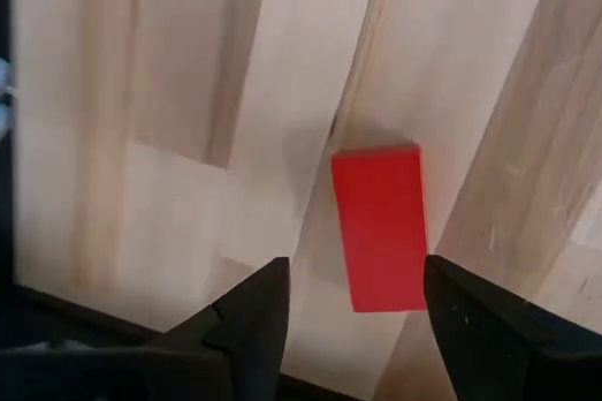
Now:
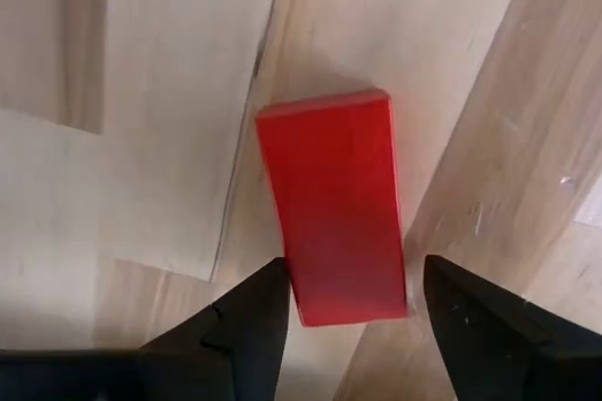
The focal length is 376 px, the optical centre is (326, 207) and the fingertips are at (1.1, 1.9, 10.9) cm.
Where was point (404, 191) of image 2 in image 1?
[431, 214]
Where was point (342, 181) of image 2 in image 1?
[387, 202]
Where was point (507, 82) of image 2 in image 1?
[505, 138]
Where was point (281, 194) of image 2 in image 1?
[343, 212]
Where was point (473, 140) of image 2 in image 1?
[483, 178]
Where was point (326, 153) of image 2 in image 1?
[376, 183]
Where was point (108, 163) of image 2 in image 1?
[229, 189]
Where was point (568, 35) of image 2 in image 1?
[547, 107]
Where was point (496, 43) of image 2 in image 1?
[495, 113]
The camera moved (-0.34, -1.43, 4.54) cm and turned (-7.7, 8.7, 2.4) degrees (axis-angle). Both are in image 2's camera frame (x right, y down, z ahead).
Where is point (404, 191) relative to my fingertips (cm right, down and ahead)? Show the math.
In image 1: (431, 214)
Lens distortion: small
With the camera's turn undone = (431, 214) rotated by (7.7, -8.7, -2.4) degrees = (371, 161)
Shift in x = 371 - 404 = -33 px
Pixels from centre = 371 - 326 = 45 px
Depth = (focal length * move right - pixels from centre * move ahead) / shift = (376 * (-0.34) - 45 * 4.54) / (-33) = (-127.84 - 204.3) / (-33) = -332.14 / (-33) = 10.1 cm
Right of the camera = (x - centre x) * depth / focal length = (404 - 326) * 10.1 / 376 = 2.1 cm
Down from the camera = (y - centre y) * depth / focal length = (191 - 207) * 10.1 / 376 = -0.4 cm
Offset = (right, down, depth) - fingertips = (2.1, -0.4, 10.1) - (1.1, 1.9, 10.9) = (1.0, -2.3, -0.8) cm
Between the fingers? no
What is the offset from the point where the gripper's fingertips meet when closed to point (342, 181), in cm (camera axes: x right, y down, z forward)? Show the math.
In image 1: (387, 202)
Lens distortion: small
With the camera's turn undone = (387, 202) rotated by (7.7, -8.7, -2.4) degrees = (328, 150)
Shift in y = 150 - 181 = -31 px
Pixels from centre = 150 - 207 = -57 px
Depth = (focal length * move down - pixels from centre * move ahead) / shift = (376 * (-1.43) - (-57) * 4.54) / (-31) = (-537.68 - (-258.78)) / (-31) = -278.9 / (-31) = 9.0 cm
Right of the camera = (x - centre x) * depth / focal length = (342 - 326) * 9.0 / 376 = 0.4 cm
Down from the camera = (y - centre y) * depth / focal length = (181 - 207) * 9.0 / 376 = -0.6 cm
Offset = (right, down, depth) - fingertips = (0.4, -0.6, 9.0) - (1.1, 1.9, 10.9) = (-0.7, -2.5, -1.9) cm
Between the fingers? no
